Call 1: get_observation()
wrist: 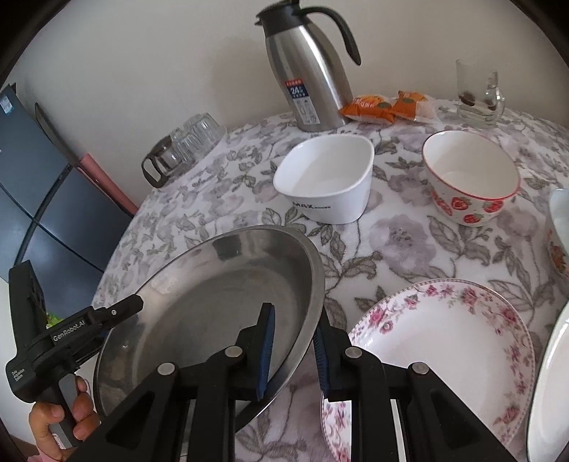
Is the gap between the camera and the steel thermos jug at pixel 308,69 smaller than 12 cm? No
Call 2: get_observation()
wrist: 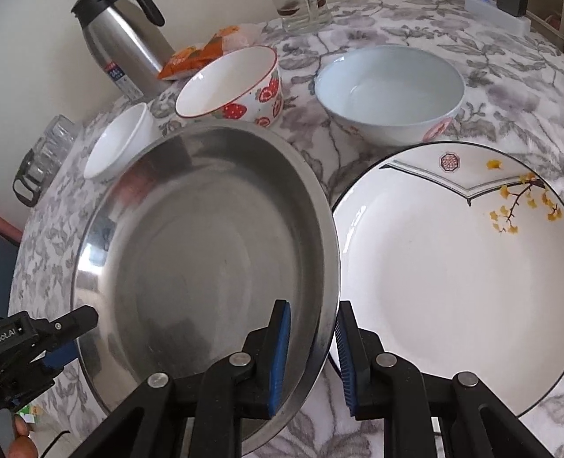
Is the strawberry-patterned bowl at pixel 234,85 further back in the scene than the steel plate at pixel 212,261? Yes
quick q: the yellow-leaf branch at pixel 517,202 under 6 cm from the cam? No
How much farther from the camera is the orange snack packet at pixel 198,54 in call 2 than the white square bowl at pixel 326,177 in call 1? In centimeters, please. 6.8
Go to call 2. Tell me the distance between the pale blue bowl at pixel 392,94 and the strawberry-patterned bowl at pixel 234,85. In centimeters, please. 18.3
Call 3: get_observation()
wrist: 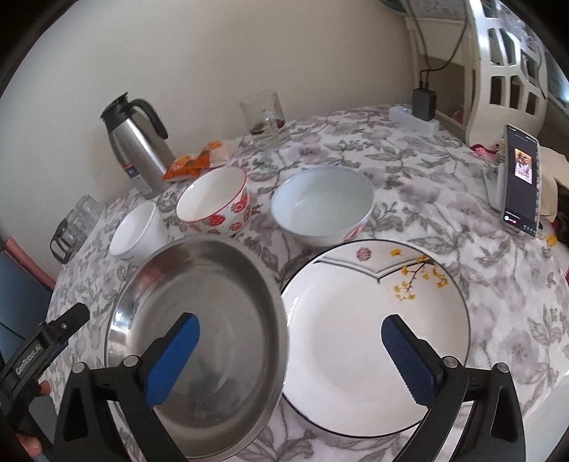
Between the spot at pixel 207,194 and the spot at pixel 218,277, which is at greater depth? spot at pixel 207,194
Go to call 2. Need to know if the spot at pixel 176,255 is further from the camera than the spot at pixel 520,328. Yes
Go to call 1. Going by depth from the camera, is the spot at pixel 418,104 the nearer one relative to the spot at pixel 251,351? No
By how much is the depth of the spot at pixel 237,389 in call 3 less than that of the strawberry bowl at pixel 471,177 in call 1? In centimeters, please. 4.2
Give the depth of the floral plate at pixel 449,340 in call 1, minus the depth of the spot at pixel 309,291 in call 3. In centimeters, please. -8.3
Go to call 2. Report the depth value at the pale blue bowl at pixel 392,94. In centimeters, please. 19.6
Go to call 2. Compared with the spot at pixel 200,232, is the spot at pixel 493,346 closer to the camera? Yes
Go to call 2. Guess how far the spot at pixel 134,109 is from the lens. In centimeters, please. 29.6
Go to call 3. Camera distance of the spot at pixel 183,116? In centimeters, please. 46.0
